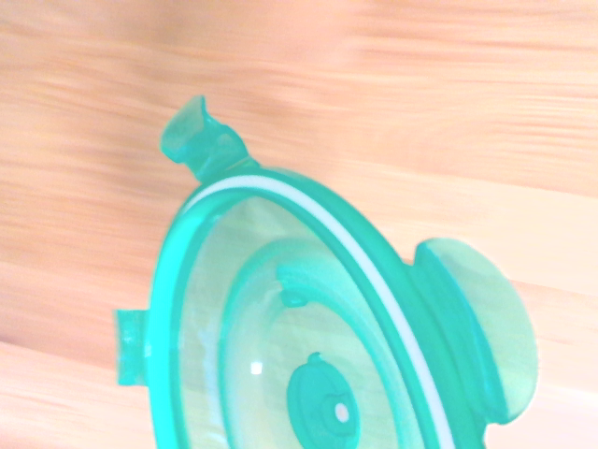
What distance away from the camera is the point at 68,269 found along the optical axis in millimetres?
327

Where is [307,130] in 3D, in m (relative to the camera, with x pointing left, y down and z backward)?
(-0.004, -0.045, -0.286)

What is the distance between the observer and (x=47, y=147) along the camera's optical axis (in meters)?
0.319

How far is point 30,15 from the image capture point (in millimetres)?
309

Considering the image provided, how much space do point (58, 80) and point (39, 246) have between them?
0.094m

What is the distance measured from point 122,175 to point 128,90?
46 millimetres

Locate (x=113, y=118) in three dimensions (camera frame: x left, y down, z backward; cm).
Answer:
(10.1, -5.5, -30.9)

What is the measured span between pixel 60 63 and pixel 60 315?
0.143 meters

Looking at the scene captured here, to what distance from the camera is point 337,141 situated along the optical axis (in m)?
0.284

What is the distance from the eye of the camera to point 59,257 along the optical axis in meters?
0.327

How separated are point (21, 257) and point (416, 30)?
0.826ft

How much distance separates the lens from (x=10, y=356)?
0.344 metres

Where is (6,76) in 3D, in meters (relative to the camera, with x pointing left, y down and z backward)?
(0.164, -0.080, -0.318)

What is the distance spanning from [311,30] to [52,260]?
194 millimetres

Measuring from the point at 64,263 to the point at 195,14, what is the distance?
0.516ft

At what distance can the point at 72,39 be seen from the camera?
0.307m

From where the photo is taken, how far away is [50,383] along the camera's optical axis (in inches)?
13.44

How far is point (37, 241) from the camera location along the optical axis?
329 mm
